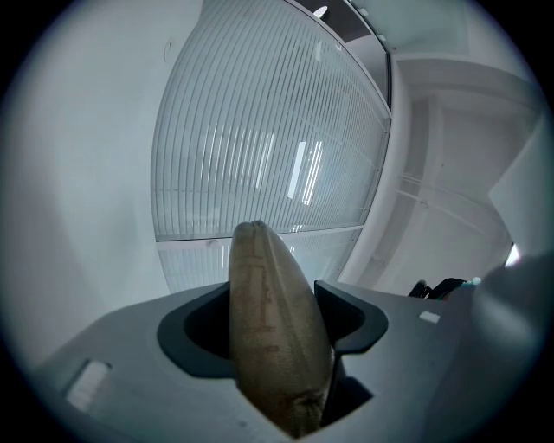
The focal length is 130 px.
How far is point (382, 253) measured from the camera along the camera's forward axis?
1666 mm

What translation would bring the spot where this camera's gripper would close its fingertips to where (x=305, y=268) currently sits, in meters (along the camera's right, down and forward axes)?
(0.186, 0.287, 0.733)

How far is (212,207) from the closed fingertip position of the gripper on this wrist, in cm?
36.5

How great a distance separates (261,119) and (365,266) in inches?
96.43

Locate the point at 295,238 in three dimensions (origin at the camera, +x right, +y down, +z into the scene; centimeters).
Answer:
(9.3, 10.2, 66.2)

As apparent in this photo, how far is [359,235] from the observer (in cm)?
108.1

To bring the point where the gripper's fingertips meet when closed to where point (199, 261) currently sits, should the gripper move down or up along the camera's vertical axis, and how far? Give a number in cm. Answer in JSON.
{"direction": "down", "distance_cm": 10.4}

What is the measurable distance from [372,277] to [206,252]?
2.408 meters

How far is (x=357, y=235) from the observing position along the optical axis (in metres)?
1.104

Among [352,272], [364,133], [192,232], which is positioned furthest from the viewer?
[352,272]

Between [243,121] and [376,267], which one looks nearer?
[243,121]

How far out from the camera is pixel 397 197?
4.841 ft

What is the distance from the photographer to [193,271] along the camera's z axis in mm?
421

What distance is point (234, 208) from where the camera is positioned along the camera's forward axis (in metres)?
0.434

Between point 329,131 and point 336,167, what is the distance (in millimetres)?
195

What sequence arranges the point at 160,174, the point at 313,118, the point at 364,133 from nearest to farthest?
the point at 160,174 → the point at 313,118 → the point at 364,133

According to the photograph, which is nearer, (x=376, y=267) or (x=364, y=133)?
(x=364, y=133)

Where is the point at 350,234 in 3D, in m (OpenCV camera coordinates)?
(0.642, 0.144, 1.061)

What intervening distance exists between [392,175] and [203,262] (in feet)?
5.732

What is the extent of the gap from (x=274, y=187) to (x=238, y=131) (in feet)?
0.764

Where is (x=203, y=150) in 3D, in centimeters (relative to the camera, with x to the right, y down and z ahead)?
(-20.5, -19.0, 31.2)

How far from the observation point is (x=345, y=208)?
2.809 ft

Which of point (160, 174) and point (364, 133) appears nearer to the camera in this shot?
point (160, 174)

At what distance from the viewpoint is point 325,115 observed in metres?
0.461

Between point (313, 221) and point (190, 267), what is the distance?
24.22 inches

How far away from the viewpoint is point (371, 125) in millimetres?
665

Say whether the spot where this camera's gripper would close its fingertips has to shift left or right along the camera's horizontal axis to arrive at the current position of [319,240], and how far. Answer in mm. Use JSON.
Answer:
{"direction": "right", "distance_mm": 263}
